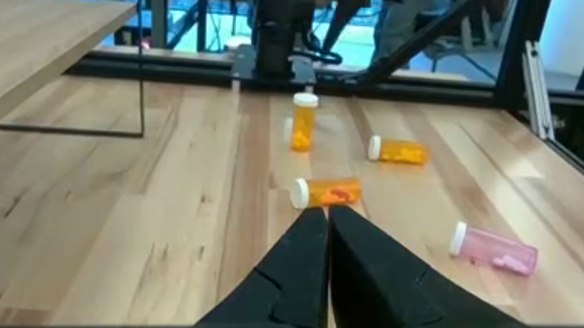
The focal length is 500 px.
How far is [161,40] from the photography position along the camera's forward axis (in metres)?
2.144

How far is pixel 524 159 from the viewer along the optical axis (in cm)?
61.6

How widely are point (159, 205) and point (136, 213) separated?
2.2 cm

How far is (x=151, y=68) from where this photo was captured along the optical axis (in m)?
0.744

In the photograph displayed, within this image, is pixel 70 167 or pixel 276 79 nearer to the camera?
pixel 70 167

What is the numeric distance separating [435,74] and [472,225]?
1.450 ft

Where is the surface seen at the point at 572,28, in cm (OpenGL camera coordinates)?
(195.4, 94.7, -346.7)

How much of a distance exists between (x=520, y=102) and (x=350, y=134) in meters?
0.317

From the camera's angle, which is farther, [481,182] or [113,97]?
[113,97]

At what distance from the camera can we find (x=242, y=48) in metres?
0.813

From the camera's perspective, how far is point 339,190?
18.40 inches

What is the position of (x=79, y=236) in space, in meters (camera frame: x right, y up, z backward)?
(-0.168, -0.057, -0.391)

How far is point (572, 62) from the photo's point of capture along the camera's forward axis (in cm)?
352.0

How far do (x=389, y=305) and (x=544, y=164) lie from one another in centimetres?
61.5

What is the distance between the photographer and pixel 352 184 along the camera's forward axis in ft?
1.561

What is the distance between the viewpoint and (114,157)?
0.515m

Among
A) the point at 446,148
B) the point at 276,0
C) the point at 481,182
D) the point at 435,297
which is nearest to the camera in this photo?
the point at 435,297

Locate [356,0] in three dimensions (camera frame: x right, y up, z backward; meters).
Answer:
(0.067, 0.169, -0.511)

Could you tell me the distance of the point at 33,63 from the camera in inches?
11.45

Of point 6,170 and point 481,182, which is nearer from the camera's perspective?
point 6,170

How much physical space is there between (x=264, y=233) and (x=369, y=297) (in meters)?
0.353

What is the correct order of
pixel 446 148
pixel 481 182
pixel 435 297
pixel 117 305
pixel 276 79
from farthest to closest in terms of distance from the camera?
pixel 276 79 → pixel 446 148 → pixel 481 182 → pixel 117 305 → pixel 435 297

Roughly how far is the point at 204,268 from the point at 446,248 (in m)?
0.203
